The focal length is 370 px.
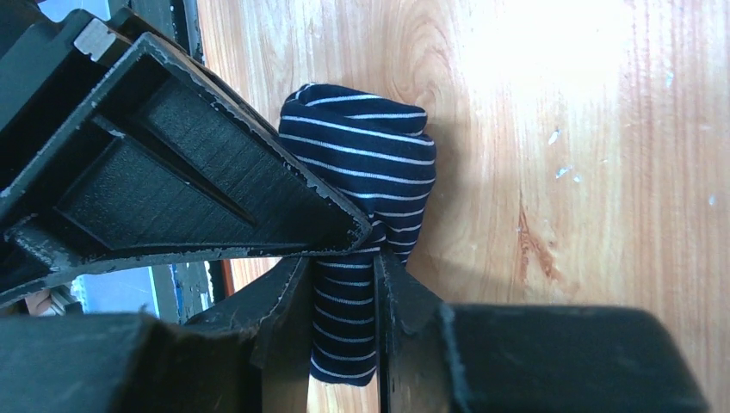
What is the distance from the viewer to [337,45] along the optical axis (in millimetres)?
164

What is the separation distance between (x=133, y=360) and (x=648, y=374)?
4.5cm

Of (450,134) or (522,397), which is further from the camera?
(450,134)

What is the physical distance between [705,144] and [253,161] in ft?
0.384

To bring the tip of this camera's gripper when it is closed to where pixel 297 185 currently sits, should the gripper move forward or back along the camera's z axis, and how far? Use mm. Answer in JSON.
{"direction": "back", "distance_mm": 36}

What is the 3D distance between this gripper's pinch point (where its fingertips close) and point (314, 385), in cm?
10.9

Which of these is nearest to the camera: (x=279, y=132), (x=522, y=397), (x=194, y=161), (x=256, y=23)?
(x=522, y=397)

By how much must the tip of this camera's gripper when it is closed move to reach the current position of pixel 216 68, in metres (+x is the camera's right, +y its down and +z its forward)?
(-0.087, -0.105, 0.086)

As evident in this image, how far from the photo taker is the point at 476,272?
0.134m

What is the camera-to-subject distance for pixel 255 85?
0.210 meters

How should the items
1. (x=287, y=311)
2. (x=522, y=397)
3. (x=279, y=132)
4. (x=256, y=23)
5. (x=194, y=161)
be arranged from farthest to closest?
(x=256, y=23), (x=279, y=132), (x=194, y=161), (x=287, y=311), (x=522, y=397)

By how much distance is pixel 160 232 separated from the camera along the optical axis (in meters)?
0.111

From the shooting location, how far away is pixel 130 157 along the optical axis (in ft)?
0.331

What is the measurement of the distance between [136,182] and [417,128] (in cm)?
8.6

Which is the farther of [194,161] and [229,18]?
[229,18]

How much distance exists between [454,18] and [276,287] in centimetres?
10.6

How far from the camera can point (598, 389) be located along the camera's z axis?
0.029 meters

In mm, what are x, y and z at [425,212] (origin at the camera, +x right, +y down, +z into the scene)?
(25, 3, 145)

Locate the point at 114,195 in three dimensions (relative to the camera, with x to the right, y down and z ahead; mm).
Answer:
(-70, -2, 104)

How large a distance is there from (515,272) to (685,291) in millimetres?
44

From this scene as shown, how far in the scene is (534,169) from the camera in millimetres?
116

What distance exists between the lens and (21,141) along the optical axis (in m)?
0.098

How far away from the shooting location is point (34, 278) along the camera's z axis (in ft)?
0.333

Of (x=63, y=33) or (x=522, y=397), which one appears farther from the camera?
(x=63, y=33)

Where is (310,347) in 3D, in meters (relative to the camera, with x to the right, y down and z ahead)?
(-0.016, 0.045, 0.117)

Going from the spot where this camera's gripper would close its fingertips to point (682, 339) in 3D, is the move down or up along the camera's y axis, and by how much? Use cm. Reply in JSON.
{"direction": "down", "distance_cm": 1.8}

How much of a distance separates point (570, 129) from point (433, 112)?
0.047 metres
